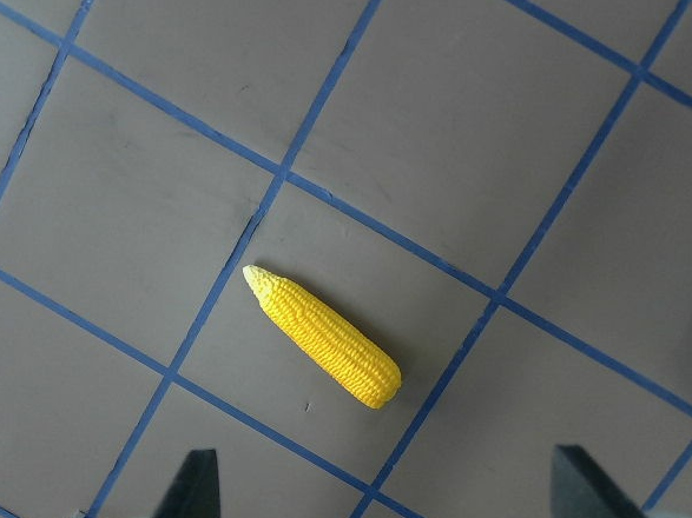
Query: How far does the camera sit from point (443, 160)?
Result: 513 millimeters
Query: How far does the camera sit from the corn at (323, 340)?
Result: 496 millimeters
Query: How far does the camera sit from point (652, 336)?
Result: 521 millimeters
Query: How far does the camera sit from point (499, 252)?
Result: 521 millimeters
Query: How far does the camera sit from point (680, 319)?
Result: 518 millimeters
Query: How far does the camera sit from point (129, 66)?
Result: 520 millimeters
